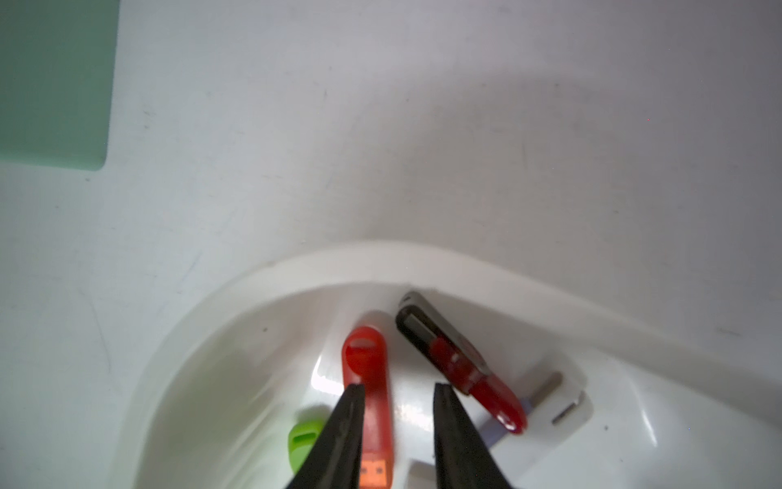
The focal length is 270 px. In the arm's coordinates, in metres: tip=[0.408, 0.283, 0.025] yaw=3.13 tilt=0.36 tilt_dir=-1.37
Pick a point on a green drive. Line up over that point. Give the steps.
Green drive: pixel (302, 440)
Going straight down, the gripper lands at: (396, 371)
Error right in the image: about -0.037 m
Error up in the image: about -0.025 m
Image right, in the arm's axes = (cos(yaw), sin(yaw)) = (cos(3.13), sin(3.13)) = (-1.000, 0.012)
Image up, in the arm's axes = (-sin(yaw), cos(yaw)) = (-0.012, -1.000)
Move = error right * image right + error up * image up = -0.037 * (-1.000, 0.012) + (-0.025) * (-0.012, -1.000) = (0.037, 0.025) m
New position = tip + move = (0.408, 0.283) + (0.037, 0.025) = (0.445, 0.308) m
Length of the move = sqrt(0.037^2 + 0.025^2) = 0.045 m
Lined up before the move (within 0.02 m)? 0.045 >= 0.02, so no
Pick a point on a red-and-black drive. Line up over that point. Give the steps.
Red-and-black drive: pixel (456, 360)
Going straight down, the gripper lands at: (396, 371)
Error right in the image: about 0.022 m
Error up in the image: about 0.012 m
Image right, in the arm's axes = (cos(yaw), sin(yaw)) = (cos(3.13), sin(3.13)) = (-1.000, 0.012)
Image up, in the arm's axes = (-sin(yaw), cos(yaw)) = (-0.012, -1.000)
Move = error right * image right + error up * image up = 0.022 * (-1.000, 0.012) + 0.012 * (-0.012, -1.000) = (-0.022, -0.012) m
New position = tip + move = (0.408, 0.283) + (-0.022, -0.012) = (0.386, 0.271) m
Length of the move = sqrt((-0.022)^2 + (-0.012)^2) = 0.025 m
Lined up before the move (within 0.02 m)? 0.025 >= 0.02, so no
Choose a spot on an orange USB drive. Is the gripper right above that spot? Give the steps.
Orange USB drive: pixel (367, 364)
Going straight down, the gripper lands at: (396, 371)
Error right in the image: about -0.010 m
Error up in the image: about 0.007 m
Image right, in the arm's axes = (cos(yaw), sin(yaw)) = (cos(3.13), sin(3.13)) = (-1.000, 0.012)
Image up, in the arm's axes = (-sin(yaw), cos(yaw)) = (-0.012, -1.000)
Move = error right * image right + error up * image up = -0.010 * (-1.000, 0.012) + 0.007 * (-0.012, -1.000) = (0.010, -0.007) m
New position = tip + move = (0.408, 0.283) + (0.010, -0.007) = (0.418, 0.276) m
Length of the move = sqrt(0.010^2 + (-0.007)^2) = 0.012 m
Lined up (within 0.02 m)? 0.012 < 0.02, so yes
